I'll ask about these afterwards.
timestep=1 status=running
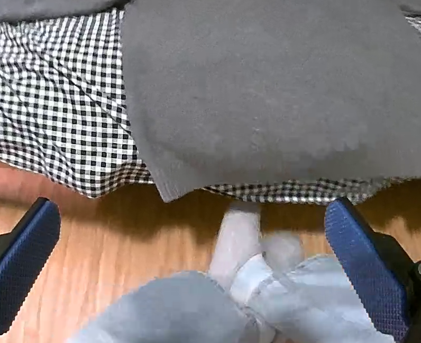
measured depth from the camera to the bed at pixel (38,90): 17 inches.
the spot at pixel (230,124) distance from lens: 19 inches.
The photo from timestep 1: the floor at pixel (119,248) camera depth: 32 inches.
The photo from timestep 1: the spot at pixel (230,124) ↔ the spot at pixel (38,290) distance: 26 inches.
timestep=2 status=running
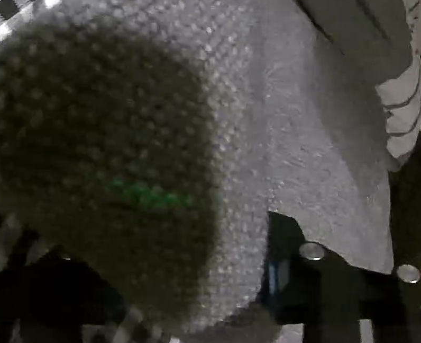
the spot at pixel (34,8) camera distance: 4 inches.
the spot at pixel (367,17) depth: 13 inches.
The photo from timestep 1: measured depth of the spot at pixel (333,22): 20 inches.
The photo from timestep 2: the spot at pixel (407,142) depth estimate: 19 inches.
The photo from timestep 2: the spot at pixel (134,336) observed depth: 5 inches.
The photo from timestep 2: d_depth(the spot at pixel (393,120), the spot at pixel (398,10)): 4 inches.
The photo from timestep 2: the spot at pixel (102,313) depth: 3 inches.
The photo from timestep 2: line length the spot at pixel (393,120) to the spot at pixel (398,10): 7 inches.
